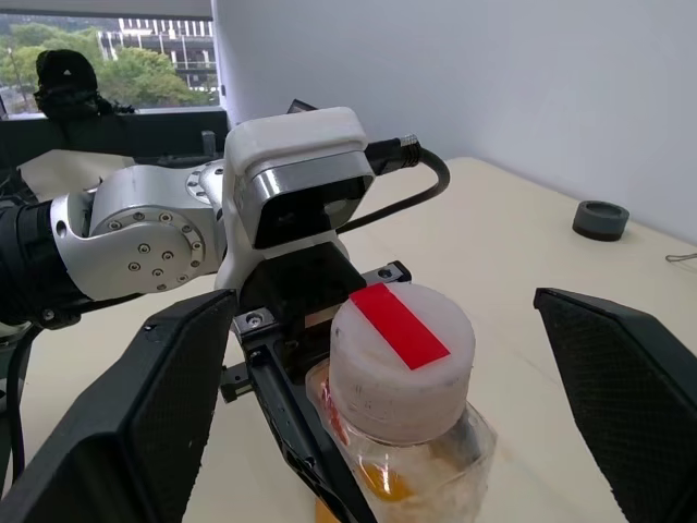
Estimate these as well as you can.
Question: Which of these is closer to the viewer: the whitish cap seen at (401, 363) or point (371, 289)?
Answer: The whitish cap seen at (401, 363) is nearer the lens.

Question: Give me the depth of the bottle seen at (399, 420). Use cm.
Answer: I'd say 11 centimeters.

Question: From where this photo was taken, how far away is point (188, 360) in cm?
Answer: 7 centimeters, roughly.

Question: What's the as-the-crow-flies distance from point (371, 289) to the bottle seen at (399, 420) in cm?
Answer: Best guess: 4 centimeters.

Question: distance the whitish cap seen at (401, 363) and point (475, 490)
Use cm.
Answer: Estimated: 5 centimeters.

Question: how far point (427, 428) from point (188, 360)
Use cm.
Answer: About 7 centimeters apart.

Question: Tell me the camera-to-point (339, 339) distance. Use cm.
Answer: I'd say 11 centimeters.

